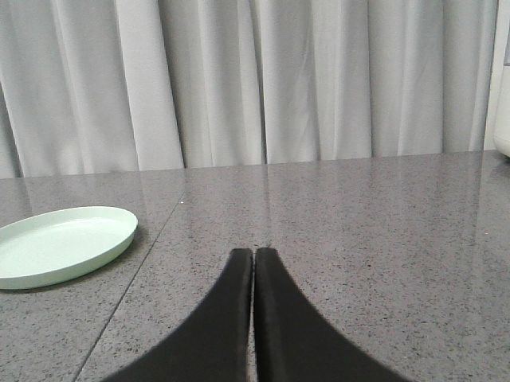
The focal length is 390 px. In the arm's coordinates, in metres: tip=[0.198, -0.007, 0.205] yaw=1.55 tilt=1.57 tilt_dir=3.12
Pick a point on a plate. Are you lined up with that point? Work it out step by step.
Plate: pixel (53, 247)
Spot straight below the gripper: below the image
Error right in the image ≈ -0.242 m
Error up in the image ≈ 0.305 m
Image right, in the arm's axes = (cos(yaw), sin(yaw)) = (cos(1.55), sin(1.55)) = (0.021, 1.000)
Image up, in the arm's axes = (-sin(yaw), cos(yaw)) = (-1.000, 0.021)
Move = error right × image right + error up × image up = -0.242 × (0.021, 1.000) + 0.305 × (-1.000, 0.021) = (-0.310, -0.236) m
New position = tip + move = (0.198, -0.007) + (-0.310, -0.236) = (-0.112, -0.243) m
Distance to move = √((-0.310)² + (-0.236)²) = 0.390 m
Lined up (within 0.02 m)? 0.390 ≥ 0.02, so no
